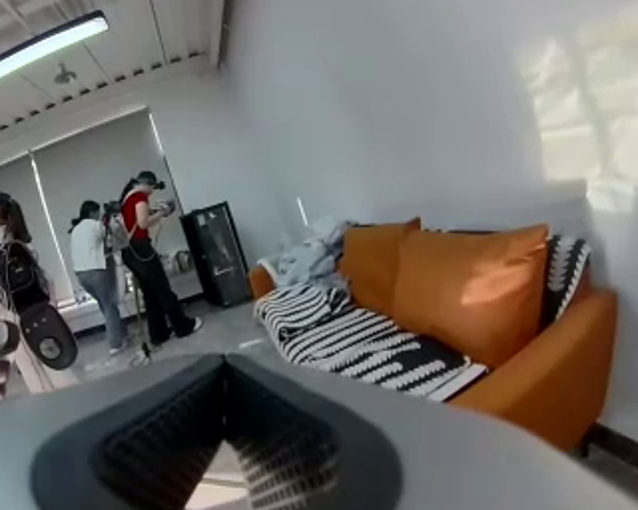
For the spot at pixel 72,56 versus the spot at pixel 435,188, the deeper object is the spot at pixel 72,56.
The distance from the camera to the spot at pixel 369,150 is 4.5 ft.
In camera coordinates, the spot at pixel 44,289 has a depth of 4.4 ft.
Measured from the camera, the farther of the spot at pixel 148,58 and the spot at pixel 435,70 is the spot at pixel 148,58.
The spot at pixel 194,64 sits 9.3 ft from the camera.
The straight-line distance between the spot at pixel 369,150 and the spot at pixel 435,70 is 1.8 ft.
